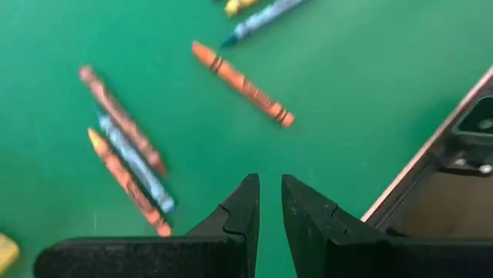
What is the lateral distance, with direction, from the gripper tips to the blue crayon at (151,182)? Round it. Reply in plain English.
With respect to the gripper tips, the lateral displacement of the blue crayon at (151,182) is 8 centimeters to the left.
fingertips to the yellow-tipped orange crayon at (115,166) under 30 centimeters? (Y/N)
Y.
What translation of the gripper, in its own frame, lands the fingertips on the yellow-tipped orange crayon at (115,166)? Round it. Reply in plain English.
Measured from the fingertips in the end effector's frame, the yellow-tipped orange crayon at (115,166) lies 10 centimeters to the left, 2 centimeters down and 6 centimeters forward.
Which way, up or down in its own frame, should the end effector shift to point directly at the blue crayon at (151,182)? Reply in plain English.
In the end effector's frame, the vertical direction toward the blue crayon at (151,182) is down.
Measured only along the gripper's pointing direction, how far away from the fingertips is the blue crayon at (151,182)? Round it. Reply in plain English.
Counting only the direction the gripper points, the blue crayon at (151,182) is ahead of the jaw tips by 6 centimeters.
